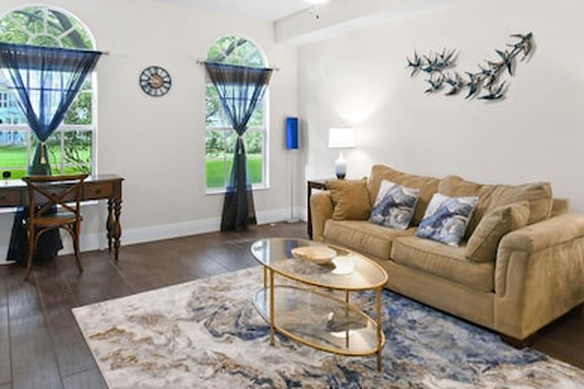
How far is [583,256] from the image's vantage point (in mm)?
2928

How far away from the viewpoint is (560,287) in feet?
9.07

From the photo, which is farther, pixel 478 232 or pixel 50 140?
pixel 50 140

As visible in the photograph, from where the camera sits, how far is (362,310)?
310 centimetres

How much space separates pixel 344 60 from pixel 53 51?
308cm

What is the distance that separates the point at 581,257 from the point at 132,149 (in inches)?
172

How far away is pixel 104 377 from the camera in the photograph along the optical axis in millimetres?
2489

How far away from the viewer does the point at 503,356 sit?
2521 mm

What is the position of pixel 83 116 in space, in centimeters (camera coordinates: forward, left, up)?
(478, 220, 85)

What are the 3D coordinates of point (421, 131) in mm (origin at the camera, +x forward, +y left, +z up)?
(4286, -1311, 644)

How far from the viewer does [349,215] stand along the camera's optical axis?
13.2 feet

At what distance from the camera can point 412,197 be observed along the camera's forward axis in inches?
147

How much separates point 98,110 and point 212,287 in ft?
7.84

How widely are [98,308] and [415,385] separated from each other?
2271 mm

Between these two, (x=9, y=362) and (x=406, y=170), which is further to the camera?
(x=406, y=170)

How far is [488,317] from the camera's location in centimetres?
273

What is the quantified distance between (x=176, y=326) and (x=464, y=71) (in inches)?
123

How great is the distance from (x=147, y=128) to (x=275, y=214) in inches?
79.8

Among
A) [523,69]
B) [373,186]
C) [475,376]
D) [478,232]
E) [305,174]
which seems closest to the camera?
[475,376]

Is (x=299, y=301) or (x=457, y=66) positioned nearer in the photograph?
(x=299, y=301)

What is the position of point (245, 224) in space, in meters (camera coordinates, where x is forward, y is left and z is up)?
(5.59, 0.56, -0.35)

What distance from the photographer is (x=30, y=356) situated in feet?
8.98

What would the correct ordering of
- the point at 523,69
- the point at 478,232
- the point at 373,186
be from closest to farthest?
the point at 478,232 < the point at 523,69 < the point at 373,186
